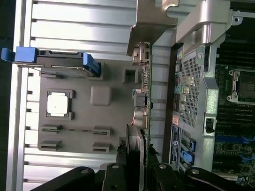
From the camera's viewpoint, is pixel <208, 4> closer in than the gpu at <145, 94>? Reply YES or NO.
NO
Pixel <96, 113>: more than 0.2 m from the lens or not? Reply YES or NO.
YES
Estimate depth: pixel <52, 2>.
In camera coordinates, pixel <52, 2> has a depth of 40.6 cm.
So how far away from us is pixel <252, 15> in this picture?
In camera coordinates, pixel <252, 15> has a depth of 24.5 cm.
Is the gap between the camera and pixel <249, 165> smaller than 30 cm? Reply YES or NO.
NO
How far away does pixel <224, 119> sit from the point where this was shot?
Seen from the camera, pixel <224, 119> lies at a depth of 39.8 cm.
